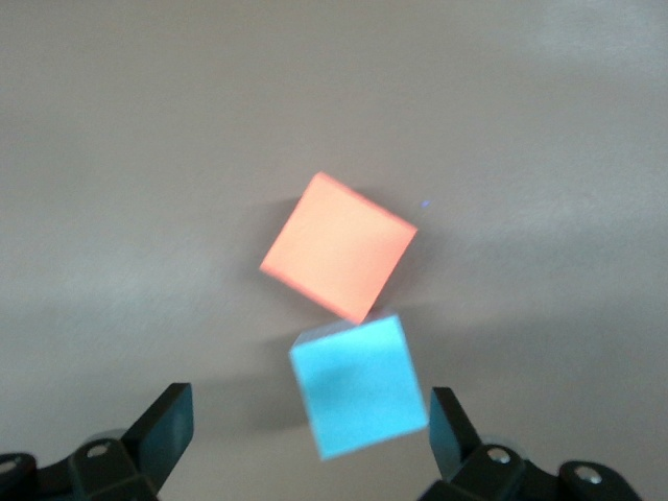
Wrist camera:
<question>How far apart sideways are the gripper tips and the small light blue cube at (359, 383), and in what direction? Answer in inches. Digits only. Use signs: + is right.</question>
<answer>+0.9</answer>
